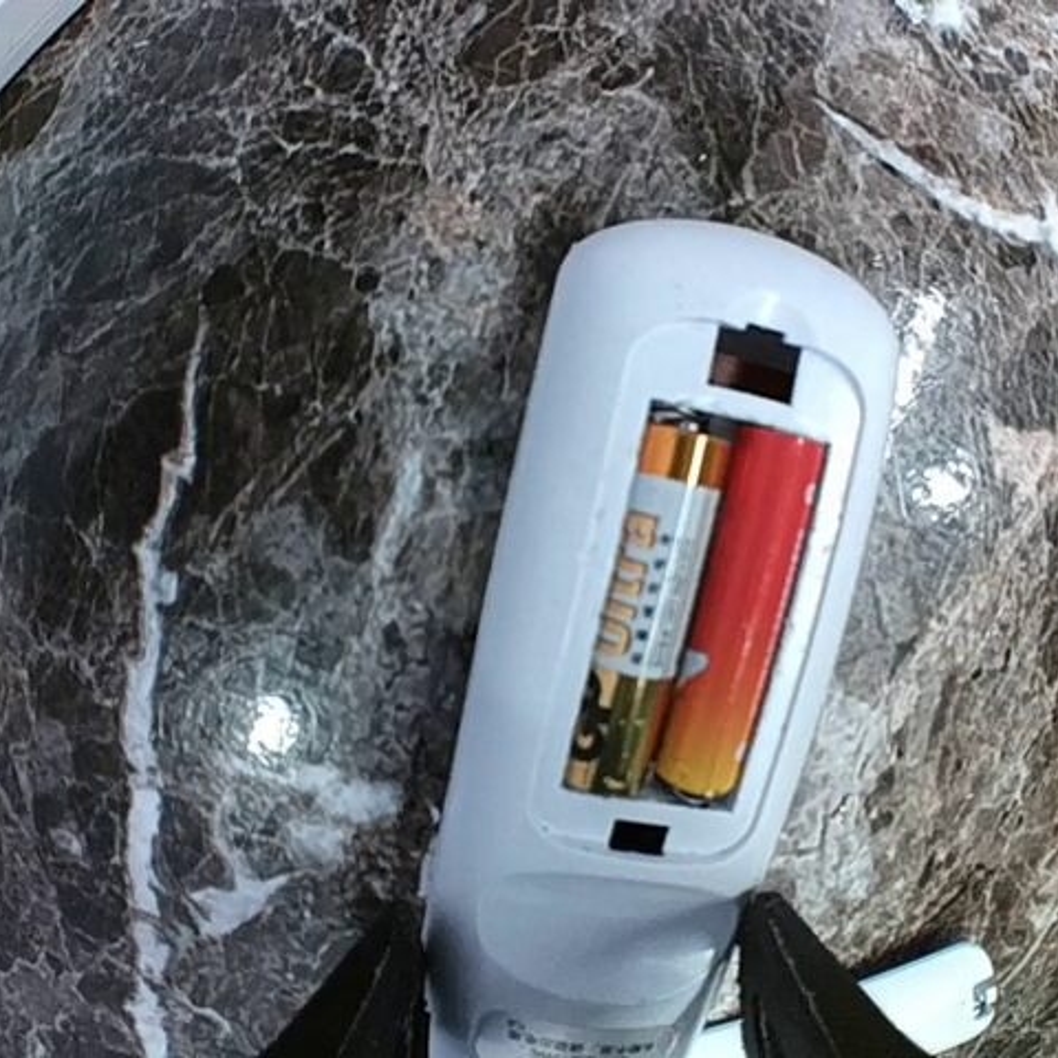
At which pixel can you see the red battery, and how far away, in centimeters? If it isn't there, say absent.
[746, 596], 8.0 cm
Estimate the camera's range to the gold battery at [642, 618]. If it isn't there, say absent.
8.0 cm
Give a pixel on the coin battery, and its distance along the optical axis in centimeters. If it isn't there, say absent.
absent
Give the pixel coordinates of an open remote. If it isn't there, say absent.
[609, 287]
